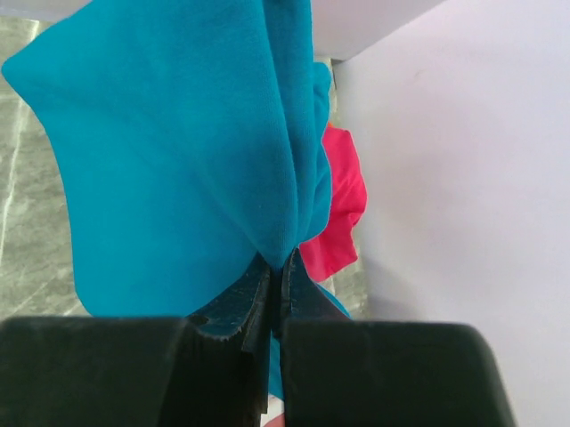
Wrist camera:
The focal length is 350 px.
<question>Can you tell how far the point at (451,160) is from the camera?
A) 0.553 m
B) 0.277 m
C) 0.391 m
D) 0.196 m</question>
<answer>C</answer>
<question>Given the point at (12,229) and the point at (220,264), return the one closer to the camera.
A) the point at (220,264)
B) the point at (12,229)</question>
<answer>A</answer>
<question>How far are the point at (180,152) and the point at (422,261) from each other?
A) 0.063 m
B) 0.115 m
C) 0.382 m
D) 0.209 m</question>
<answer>C</answer>
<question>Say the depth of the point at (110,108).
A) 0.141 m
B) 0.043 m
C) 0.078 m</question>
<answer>A</answer>
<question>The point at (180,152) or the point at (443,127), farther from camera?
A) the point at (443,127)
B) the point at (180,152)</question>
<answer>A</answer>
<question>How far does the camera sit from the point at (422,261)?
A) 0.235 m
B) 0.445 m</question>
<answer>B</answer>
